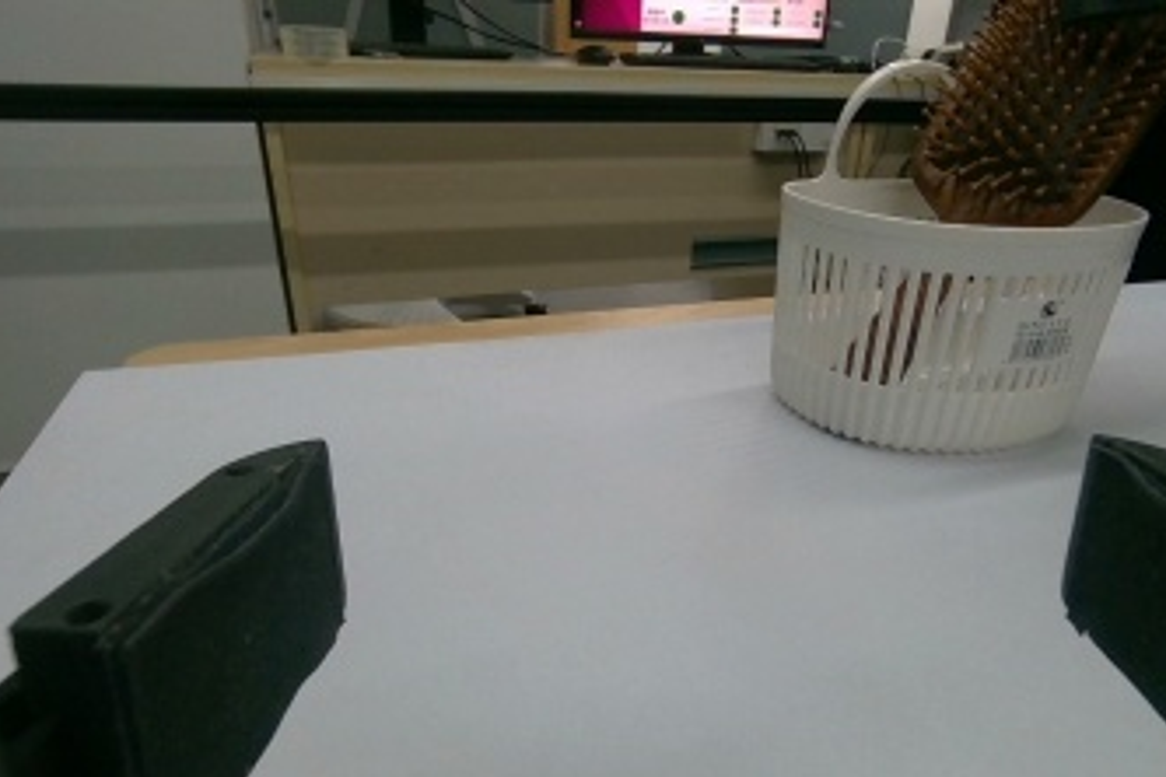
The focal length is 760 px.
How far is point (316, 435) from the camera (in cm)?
33.3
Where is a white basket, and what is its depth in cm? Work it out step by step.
Position in the image: (943, 320)
Edge pixels: (781, 208), (1102, 330)
Size in the image = sqrt((1102 - 781)^2 + (330 - 208)^2) = 343 px
Real size ≈ 14.6 cm
Distance = focal length * real size / size in the image = 760 * 14.6 / 343 = 32.3 cm
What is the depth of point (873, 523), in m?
0.285
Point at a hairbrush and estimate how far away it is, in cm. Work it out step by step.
Position in the image: (1069, 71)
Edge pixels: (970, 44), (1135, 143)
Size in the image = sqrt((1135 - 970)^2 + (143 - 44)^2) = 192 px
Real size ≈ 8.0 cm
Distance = focal length * real size / size in the image = 760 * 8.0 / 192 = 31.7 cm
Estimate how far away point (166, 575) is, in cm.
6.3
